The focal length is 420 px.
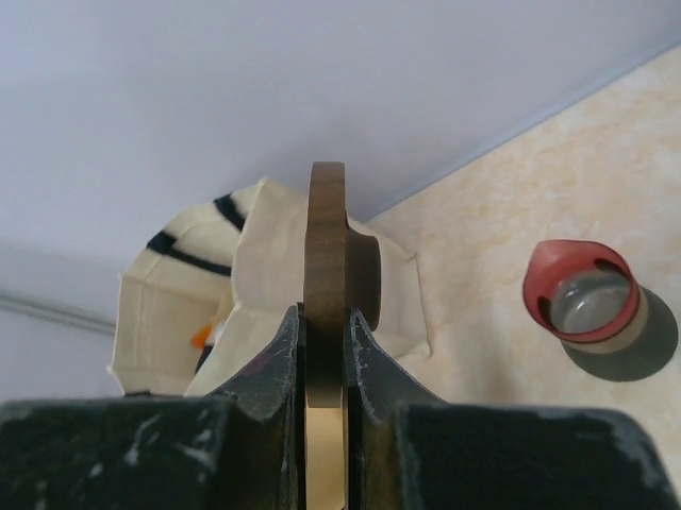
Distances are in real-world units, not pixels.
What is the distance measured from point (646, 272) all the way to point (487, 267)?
0.155m

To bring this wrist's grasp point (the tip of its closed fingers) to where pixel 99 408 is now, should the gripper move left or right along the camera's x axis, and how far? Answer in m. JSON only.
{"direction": "left", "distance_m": 0.016}

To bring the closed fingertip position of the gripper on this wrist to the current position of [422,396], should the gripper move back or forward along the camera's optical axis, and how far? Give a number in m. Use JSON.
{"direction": "back", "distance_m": 0.074}

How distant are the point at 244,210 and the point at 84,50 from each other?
22.0 centimetres

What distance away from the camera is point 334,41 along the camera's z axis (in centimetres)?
41.8

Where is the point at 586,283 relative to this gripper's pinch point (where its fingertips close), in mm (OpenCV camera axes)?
(206, 0, 191)

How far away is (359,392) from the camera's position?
7.6cm

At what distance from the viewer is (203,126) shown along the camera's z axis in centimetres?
49.8

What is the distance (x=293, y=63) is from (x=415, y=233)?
0.277 metres

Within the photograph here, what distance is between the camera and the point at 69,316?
2.942 ft

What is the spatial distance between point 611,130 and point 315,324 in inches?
18.76

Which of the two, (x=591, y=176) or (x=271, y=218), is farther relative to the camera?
(x=591, y=176)

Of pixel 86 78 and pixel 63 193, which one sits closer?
pixel 86 78

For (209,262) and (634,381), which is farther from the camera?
(209,262)

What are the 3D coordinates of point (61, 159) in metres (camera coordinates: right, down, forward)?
(-0.357, -0.126, 0.527)

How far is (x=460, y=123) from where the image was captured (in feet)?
1.704

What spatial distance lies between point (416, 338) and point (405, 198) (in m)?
0.228

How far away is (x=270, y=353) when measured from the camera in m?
0.099

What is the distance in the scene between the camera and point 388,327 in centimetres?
46.9

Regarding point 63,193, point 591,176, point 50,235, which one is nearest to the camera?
point 591,176

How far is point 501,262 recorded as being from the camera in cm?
48.2

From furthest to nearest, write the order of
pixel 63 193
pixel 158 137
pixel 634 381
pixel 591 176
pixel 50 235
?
pixel 50 235, pixel 63 193, pixel 158 137, pixel 591 176, pixel 634 381

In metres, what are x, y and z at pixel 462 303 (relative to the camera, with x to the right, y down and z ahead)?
(0.145, 0.053, 0.496)

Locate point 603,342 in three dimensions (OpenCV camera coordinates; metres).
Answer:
(0.188, 0.060, 0.294)

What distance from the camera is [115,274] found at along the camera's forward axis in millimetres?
779

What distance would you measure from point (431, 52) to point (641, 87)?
233mm

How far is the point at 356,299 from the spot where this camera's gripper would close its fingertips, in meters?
0.012
